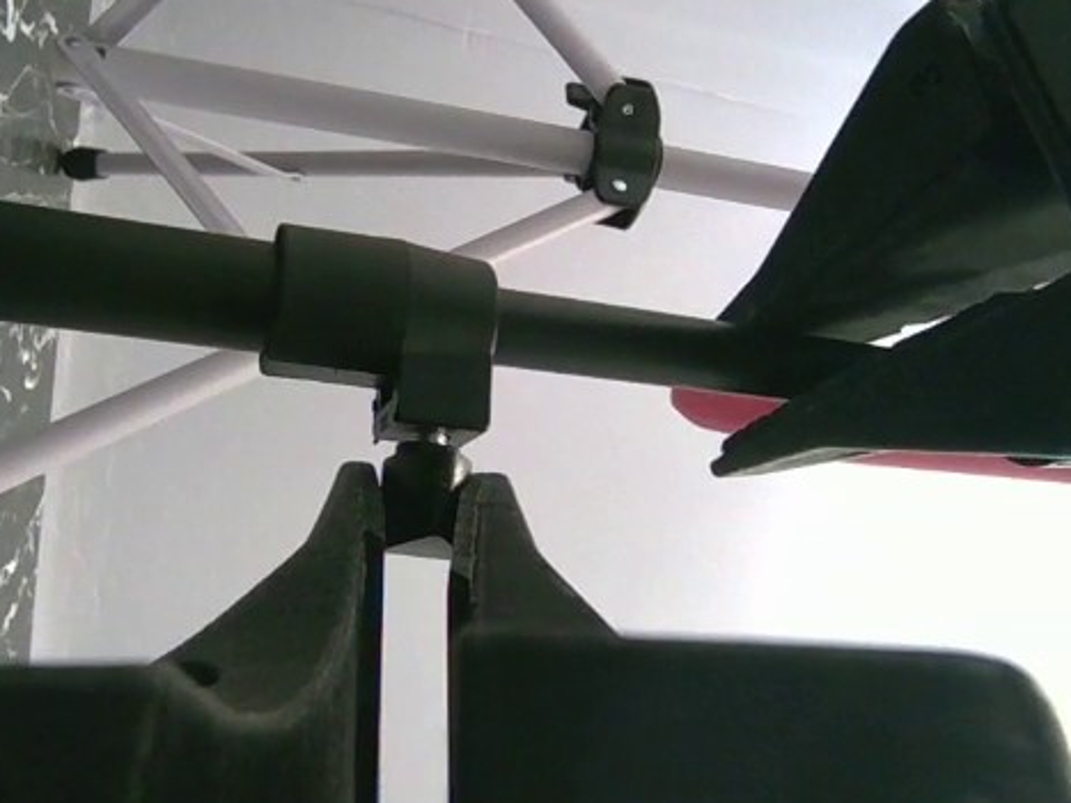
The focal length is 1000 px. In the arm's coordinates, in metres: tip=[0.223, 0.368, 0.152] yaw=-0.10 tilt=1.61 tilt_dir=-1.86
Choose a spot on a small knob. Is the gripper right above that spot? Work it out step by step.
Small knob: at (420, 469)
Spot straight below the gripper: left of the image
Error right in the image ≈ 0.013 m
Error up in the image ≈ 0.003 m
Image right, in the arm's axes = (cos(yaw), sin(yaw)) = (cos(-0.10), sin(-0.10)) = (0.995, -0.100)
Image up, in the arm's axes = (-sin(yaw), cos(yaw)) = (0.100, 0.995)
Move = error right × image right + error up × image up = 0.013 × (0.995, -0.100) + 0.003 × (0.100, 0.995) = (0.013, 0.002) m
New position = tip + move = (0.223, 0.368) + (0.013, 0.002) = (0.236, 0.370) m
Length of the move = √(0.013² + 0.002²) = 0.013 m
Lined up (within 0.02 m)? 0.013 < 0.02, so yes
